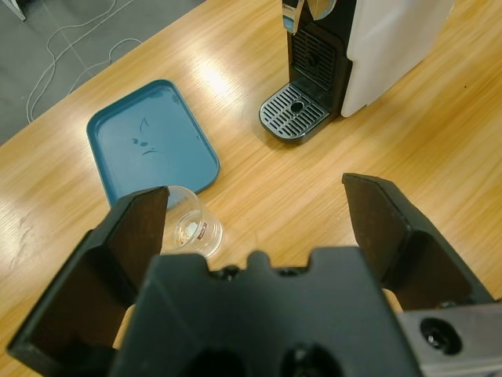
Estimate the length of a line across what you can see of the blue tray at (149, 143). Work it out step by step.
Actual span ≈ 17.2 cm
Edges: (101, 178), (197, 124)
Span in the image = √((197 − 101)² + (178 − 124)²) = 110 px
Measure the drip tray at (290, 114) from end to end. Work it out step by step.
Actual span ≈ 7.5 cm
Edges: (275, 135), (308, 96)
Span in the image = √((308 − 275)² + (135 − 96)²) = 51 px
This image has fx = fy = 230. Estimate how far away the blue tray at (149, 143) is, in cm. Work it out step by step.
Depth = focal length × actual span ÷ span in the image = 230 × 17.2 ÷ 110 = 36.0 cm
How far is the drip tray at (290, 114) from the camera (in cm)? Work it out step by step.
Depth = focal length × actual span ÷ span in the image = 230 × 7.5 ÷ 51 = 33.8 cm
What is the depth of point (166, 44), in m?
0.457
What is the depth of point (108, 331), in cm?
7.7
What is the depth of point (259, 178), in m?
0.328
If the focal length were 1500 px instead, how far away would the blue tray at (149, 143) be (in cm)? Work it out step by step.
Depth = focal length × actual span ÷ span in the image = 1500 × 17.2 ÷ 110 = 234.5 cm
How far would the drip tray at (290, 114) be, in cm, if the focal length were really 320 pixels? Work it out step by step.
Depth = focal length × actual span ÷ span in the image = 320 × 7.5 ÷ 51 = 47.1 cm
